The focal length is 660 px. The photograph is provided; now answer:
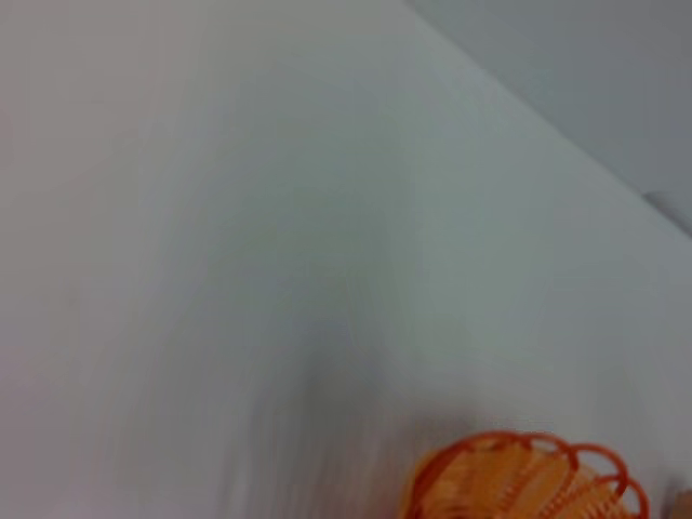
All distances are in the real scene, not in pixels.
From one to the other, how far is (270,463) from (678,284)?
41.9 cm

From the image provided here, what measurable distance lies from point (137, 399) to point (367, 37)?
22.1 cm

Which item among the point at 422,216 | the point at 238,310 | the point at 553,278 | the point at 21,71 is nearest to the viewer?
the point at 21,71

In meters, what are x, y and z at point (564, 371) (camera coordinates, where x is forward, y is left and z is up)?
(0.373, -0.127, -0.061)

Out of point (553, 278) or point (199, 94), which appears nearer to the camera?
point (199, 94)

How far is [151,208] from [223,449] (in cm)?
8.4

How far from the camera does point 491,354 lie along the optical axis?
332 mm

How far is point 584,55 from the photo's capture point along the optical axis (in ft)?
1.31

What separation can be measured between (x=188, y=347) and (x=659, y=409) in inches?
13.68

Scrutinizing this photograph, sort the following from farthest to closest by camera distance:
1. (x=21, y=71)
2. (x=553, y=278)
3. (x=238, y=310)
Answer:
(x=553, y=278), (x=238, y=310), (x=21, y=71)

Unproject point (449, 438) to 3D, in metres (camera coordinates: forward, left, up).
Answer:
(0.292, -0.049, -0.077)

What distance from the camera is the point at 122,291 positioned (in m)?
0.21

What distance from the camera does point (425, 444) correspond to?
0.28m

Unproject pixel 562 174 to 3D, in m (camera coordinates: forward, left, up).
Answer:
(0.444, -0.150, 0.059)

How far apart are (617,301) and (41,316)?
372 mm

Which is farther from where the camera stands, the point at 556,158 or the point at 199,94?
the point at 556,158

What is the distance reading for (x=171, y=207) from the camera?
23.0cm

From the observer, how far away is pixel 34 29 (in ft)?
0.70

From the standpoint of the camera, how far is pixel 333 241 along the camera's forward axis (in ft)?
0.91

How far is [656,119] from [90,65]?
372 mm

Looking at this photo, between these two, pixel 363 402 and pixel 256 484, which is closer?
pixel 256 484

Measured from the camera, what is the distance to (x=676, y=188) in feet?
1.70

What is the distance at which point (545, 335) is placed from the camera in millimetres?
370
